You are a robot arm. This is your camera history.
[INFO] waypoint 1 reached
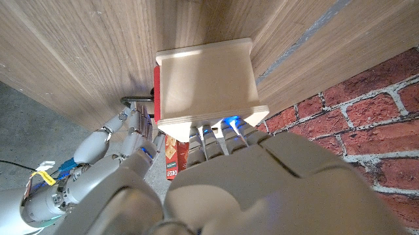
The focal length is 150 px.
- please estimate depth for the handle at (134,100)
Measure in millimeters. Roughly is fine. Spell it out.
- two hundred fifty-two millimetres
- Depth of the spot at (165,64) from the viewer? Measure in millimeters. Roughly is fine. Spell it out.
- two hundred seven millimetres
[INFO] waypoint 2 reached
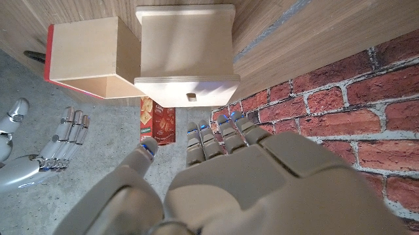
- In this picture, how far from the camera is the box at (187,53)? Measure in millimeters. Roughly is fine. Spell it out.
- two hundred twenty-four millimetres
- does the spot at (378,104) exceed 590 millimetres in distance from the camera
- no
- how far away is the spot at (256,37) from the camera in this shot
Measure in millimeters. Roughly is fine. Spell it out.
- two hundred ninety millimetres
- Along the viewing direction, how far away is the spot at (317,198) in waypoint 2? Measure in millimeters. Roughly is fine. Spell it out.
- forty-seven millimetres
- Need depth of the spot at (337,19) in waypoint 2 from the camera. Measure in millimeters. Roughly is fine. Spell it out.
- two hundred fifty-two millimetres
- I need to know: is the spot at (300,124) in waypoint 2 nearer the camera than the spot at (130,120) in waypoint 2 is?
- yes
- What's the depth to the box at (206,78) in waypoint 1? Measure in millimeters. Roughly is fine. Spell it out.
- one hundred ninety-six millimetres
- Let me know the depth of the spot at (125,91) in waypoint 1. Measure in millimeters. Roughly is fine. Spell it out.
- three hundred seventeen millimetres
